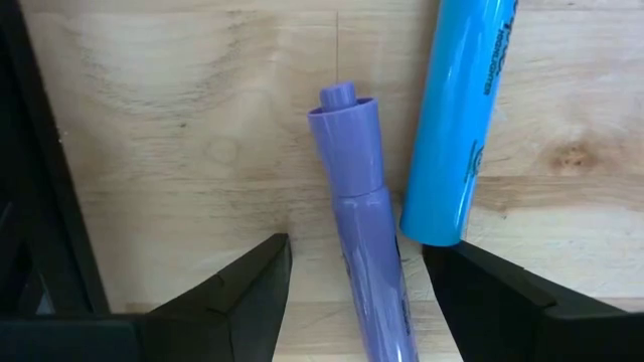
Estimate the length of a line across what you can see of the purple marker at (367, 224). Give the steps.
Actual size: about 1.5 cm
Opposite edges: (337, 229), (394, 220)
Size in the image = sqrt((394 - 337)^2 + (229 - 220)^2) = 58 px
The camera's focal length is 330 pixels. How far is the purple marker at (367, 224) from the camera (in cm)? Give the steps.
Distance from the camera = focal length * actual size / size in the image = 330 * 1.5 / 58 = 8.5 cm
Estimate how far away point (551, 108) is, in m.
0.086
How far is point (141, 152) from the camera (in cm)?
8.9
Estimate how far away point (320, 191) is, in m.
0.093
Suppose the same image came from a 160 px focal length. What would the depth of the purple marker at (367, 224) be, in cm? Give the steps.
Distance from the camera = focal length * actual size / size in the image = 160 * 1.5 / 58 = 4.1 cm
